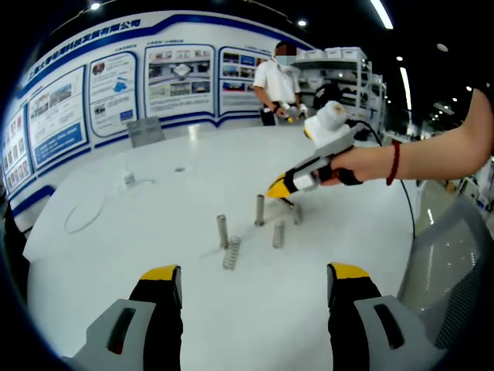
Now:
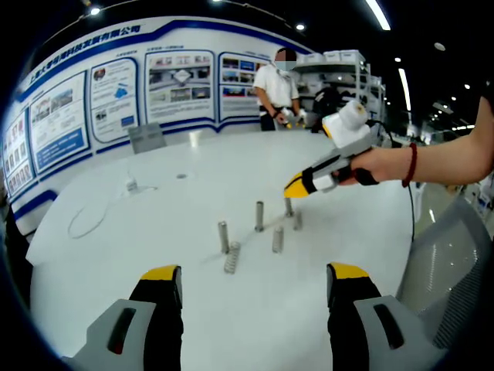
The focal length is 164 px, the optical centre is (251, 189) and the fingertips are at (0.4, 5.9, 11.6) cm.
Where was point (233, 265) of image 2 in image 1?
[233, 261]
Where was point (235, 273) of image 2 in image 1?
[234, 269]
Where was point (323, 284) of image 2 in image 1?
[323, 283]
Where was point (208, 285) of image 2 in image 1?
[207, 282]
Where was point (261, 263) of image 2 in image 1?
[261, 258]
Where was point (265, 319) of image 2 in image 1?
[265, 317]
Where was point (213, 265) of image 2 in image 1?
[212, 260]
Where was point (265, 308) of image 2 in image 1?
[265, 306]
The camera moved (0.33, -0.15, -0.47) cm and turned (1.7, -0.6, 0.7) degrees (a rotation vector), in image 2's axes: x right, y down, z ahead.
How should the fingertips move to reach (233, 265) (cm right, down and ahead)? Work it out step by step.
Same point in image 1: (233, 261)
Lens distortion: small
Without the rotation = (233, 261) rotated by (-1.7, 0.6, -0.7) degrees = (235, 267)
Shift in x = 235 - 233 = 2 px, too small to triangulate
Depth ≈ 22.0 cm
Right of the camera ≈ -2.6 cm
Down from the camera ≈ 11.0 cm
Offset = (right, down, depth) - fingertips = (-2.6, 11.0, 22.0) - (0.4, 5.9, 11.6) = (-3.0, 5.1, 10.4) cm
Between the fingers? no
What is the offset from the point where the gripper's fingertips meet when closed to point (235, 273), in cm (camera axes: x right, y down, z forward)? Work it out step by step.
Same point in image 1: (234, 269)
Lens distortion: small
Without the rotation = (234, 269) rotated by (-1.7, 0.6, -0.7) degrees = (237, 275)
Shift in x = 237 - 235 = 2 px, too small to triangulate
Depth ≈ 20.8 cm
Right of the camera ≈ -2.3 cm
Down from the camera ≈ 11.8 cm
Offset = (right, down, depth) - fingertips = (-2.3, 11.8, 20.8) - (0.4, 5.9, 11.6) = (-2.7, 5.9, 9.2) cm
Between the fingers? no
